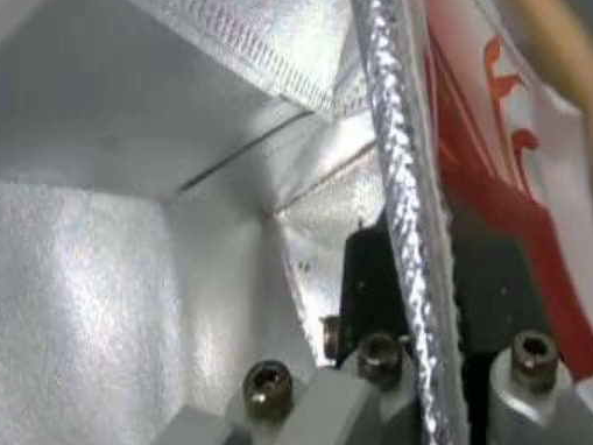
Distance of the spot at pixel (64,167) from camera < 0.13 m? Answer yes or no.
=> no
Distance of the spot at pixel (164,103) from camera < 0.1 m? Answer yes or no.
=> no
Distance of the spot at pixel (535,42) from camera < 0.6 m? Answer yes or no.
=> yes
